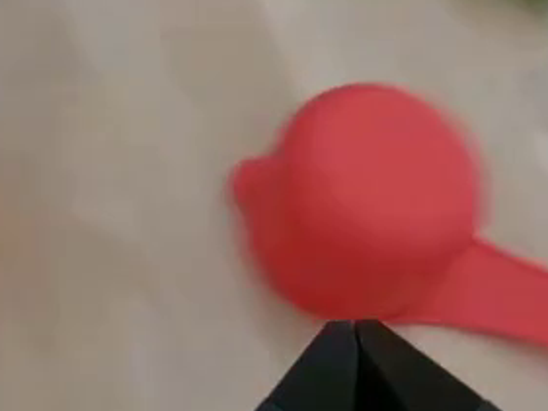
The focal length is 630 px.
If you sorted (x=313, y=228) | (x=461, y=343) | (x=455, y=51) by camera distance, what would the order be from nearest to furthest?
(x=313, y=228)
(x=461, y=343)
(x=455, y=51)

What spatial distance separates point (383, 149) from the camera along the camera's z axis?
188mm

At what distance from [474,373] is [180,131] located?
5.24 inches

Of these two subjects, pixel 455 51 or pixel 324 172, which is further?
pixel 455 51

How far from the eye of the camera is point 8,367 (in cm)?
17.9

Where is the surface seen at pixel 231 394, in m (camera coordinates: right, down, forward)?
(-0.013, 0.057, 0.188)

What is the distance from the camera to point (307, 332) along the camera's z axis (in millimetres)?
203

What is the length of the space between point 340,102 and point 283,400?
13.6 centimetres

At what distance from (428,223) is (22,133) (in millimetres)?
138

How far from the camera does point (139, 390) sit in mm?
183

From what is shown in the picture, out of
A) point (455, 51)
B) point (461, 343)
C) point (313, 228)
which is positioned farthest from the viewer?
point (455, 51)

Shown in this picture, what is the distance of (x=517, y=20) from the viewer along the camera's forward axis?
0.994 feet

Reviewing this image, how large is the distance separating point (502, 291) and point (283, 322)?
0.080 meters

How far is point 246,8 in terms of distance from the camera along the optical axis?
26.9 centimetres

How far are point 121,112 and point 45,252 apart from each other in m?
0.060

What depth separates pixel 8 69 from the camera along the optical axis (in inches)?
9.04

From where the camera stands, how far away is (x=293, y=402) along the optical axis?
7.2 centimetres

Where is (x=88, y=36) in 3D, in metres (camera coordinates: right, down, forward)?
(-0.070, -0.064, 0.245)

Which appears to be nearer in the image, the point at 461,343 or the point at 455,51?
the point at 461,343

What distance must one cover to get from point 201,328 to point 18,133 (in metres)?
0.093

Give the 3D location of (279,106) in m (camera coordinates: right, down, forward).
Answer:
(0.002, -0.038, 0.247)

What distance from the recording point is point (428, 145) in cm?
19.3
